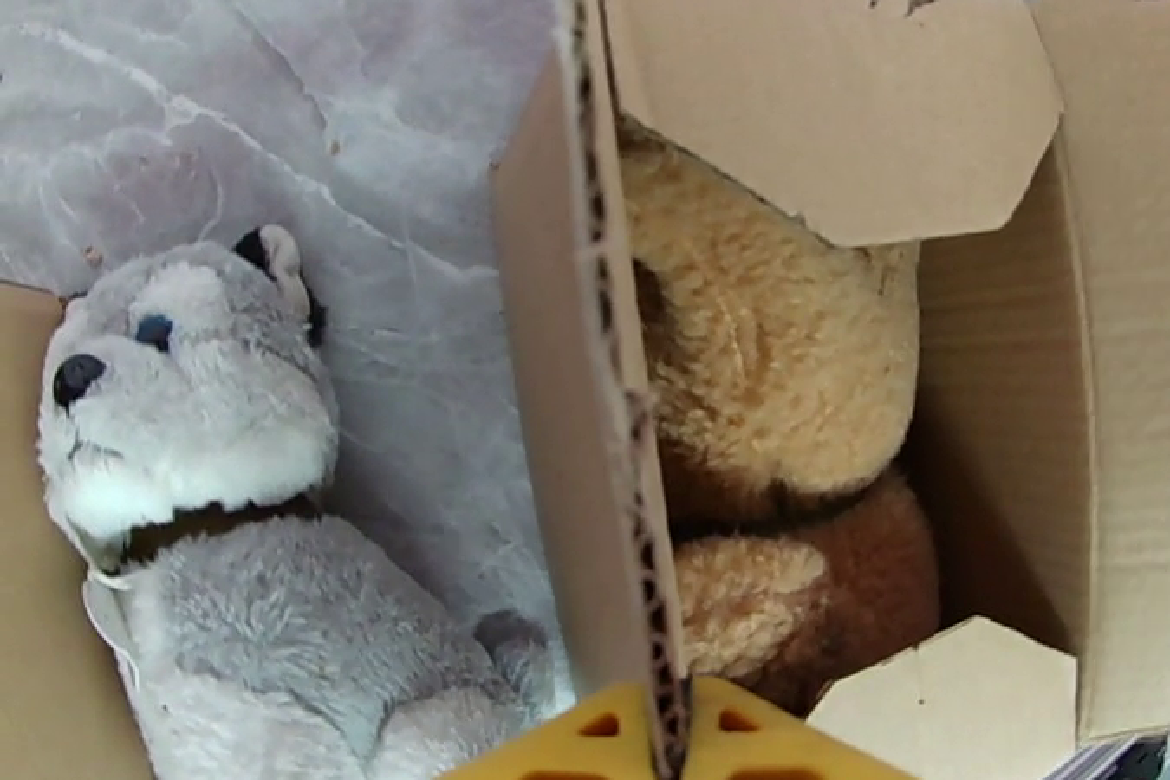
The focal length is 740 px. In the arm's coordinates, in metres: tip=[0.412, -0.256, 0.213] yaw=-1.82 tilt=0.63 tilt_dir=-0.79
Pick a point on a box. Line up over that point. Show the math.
Box: pixel (1099, 458)
Going straight down, the gripper lands at: (499, 494)
Gap right in the image ≈ 0.142 m
Gap up in the image ≈ 0.022 m
Image right, in the arm's axes = (cos(yaw), sin(yaw)) = (cos(-1.82), sin(-1.82)) = (-0.247, -0.969)
Image up, in the arm's axes = (-sin(yaw), cos(yaw)) = (0.969, -0.247)
Move = gap right * image right + gap up * image up = 0.142 * (-0.247, -0.969) + 0.022 * (0.969, -0.247) = (-0.014, -0.143) m
Target = tip + move = (0.412, -0.256) + (-0.014, -0.143) = (0.398, -0.399) m
Length of the move = sqrt((-0.014)^2 + (-0.143)^2) = 0.144 m
Lined up already (within 0.02 m)? 0.144 >= 0.02, so no
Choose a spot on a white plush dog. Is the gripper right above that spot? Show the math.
White plush dog: pixel (300, 685)
Going straight down, the gripper lands at: (499, 494)
Gap right in the image ≈ -0.070 m
Gap up in the image ≈ -0.034 m
Image right, in the arm's axes = (cos(yaw), sin(yaw)) = (cos(-1.82), sin(-1.82)) = (-0.247, -0.969)
Image up, in the arm's axes = (-sin(yaw), cos(yaw)) = (0.969, -0.247)
Move = gap right * image right + gap up * image up = -0.070 * (-0.247, -0.969) + (-0.034) * (0.969, -0.247) = (-0.016, 0.076) m
Target = tip + move = (0.412, -0.256) + (-0.016, 0.076) = (0.396, -0.180) m
Length of the move = sqrt((-0.016)^2 + 0.076^2) = 0.078 m
Lined up (within 0.02 m)? 0.078 >= 0.02, so no
